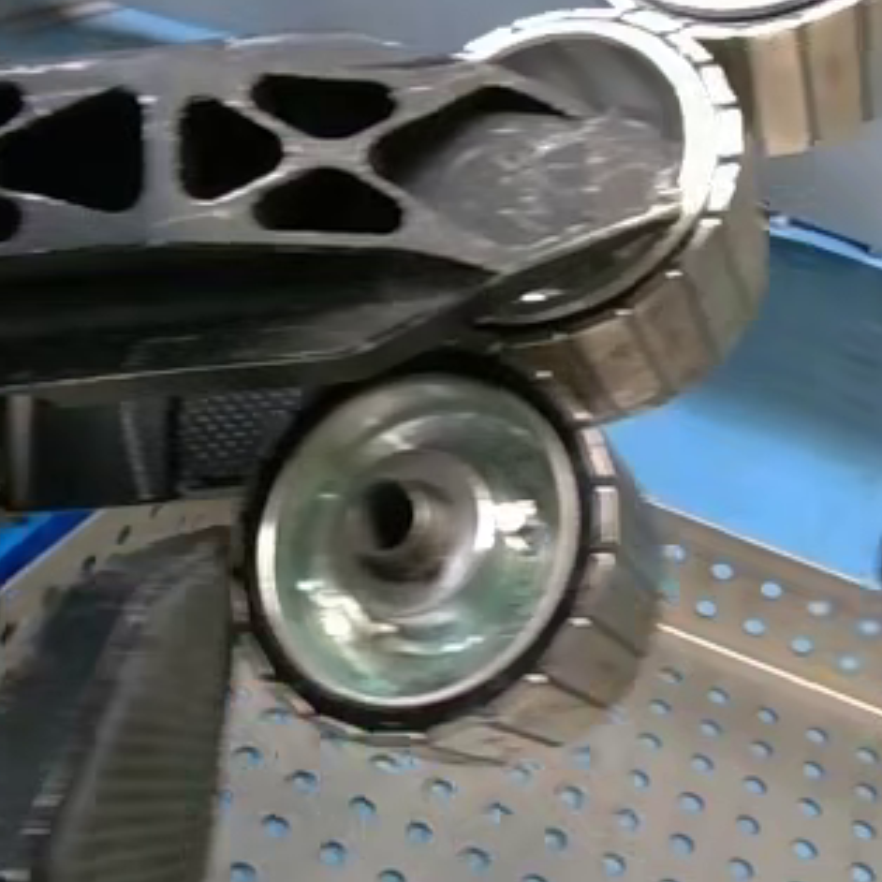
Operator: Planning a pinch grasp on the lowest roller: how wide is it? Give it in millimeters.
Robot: roughly 38 mm
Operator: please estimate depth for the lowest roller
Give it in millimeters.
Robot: roughly 101 mm
